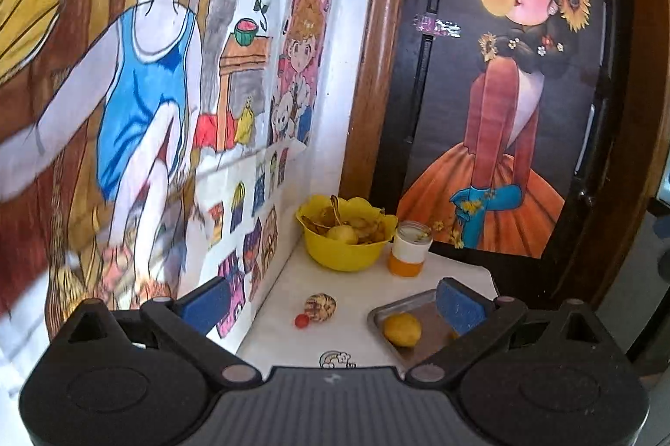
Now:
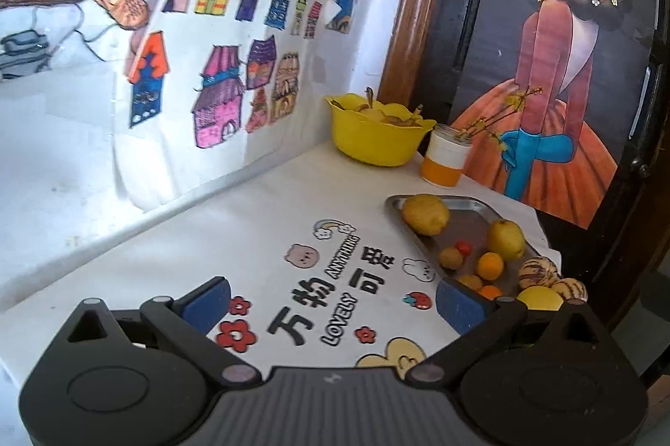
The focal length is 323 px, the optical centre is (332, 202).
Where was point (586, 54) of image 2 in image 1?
[532, 106]
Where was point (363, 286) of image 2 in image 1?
hidden
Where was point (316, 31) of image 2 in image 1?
[285, 171]
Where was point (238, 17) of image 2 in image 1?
[231, 230]
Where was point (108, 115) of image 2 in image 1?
hidden
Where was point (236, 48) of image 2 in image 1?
[234, 252]
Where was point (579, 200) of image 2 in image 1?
[531, 236]
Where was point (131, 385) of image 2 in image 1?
on the gripper
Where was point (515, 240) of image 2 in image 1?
hidden
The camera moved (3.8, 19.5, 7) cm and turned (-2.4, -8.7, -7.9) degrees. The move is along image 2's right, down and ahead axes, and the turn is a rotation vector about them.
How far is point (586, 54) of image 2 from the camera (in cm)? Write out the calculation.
Same point in image 1: (532, 106)
Lens distortion: too large to triangulate
Depth ≈ 63.9 cm
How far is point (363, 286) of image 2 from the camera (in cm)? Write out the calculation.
Same point in image 1: hidden, so can't triangulate
Depth ≈ 30.8 cm
